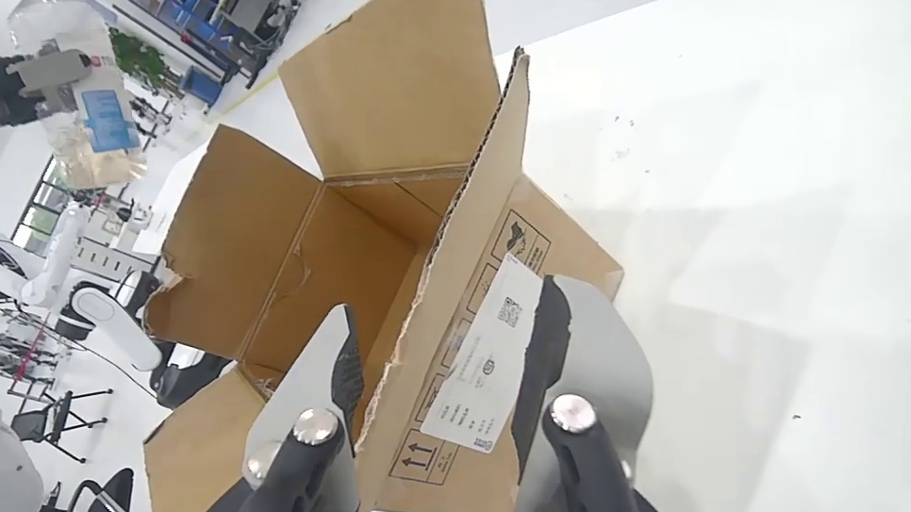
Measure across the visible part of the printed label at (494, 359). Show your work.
Physical span ≈ 12.7 cm
Endpoints: (454, 442), (536, 275)
Apparent span = √((536 - 454)² + (442 - 275)²) = 186 px
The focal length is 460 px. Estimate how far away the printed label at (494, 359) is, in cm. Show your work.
Distance from the camera = focal length × physical span / apparent span = 460 × 12.7 / 186 = 31.4 cm
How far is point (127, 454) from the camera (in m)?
3.252
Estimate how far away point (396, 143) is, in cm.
37.1
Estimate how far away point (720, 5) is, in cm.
40.2
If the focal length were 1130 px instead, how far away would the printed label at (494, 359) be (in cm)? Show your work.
Distance from the camera = focal length × physical span / apparent span = 1130 × 12.7 / 186 = 77.2 cm
